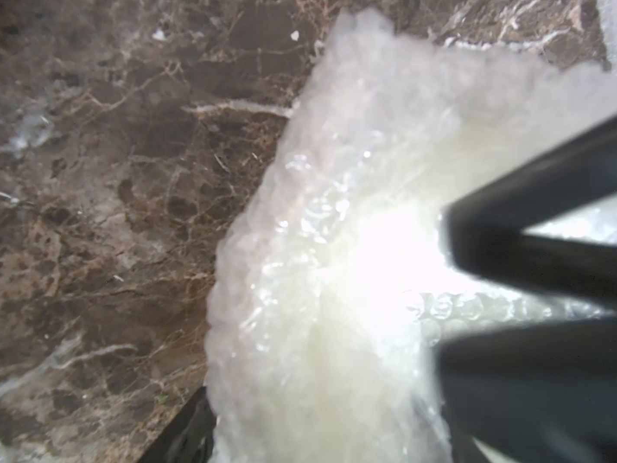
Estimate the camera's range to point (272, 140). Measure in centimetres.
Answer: Roughly 12.7 cm
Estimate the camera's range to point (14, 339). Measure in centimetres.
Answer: Roughly 10.1 cm
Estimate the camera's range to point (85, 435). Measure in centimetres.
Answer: Roughly 10.7 cm
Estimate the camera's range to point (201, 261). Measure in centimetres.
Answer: Roughly 11.9 cm
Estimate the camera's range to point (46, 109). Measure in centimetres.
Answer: Roughly 10.3 cm
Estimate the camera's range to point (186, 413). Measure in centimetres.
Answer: Roughly 8.0 cm
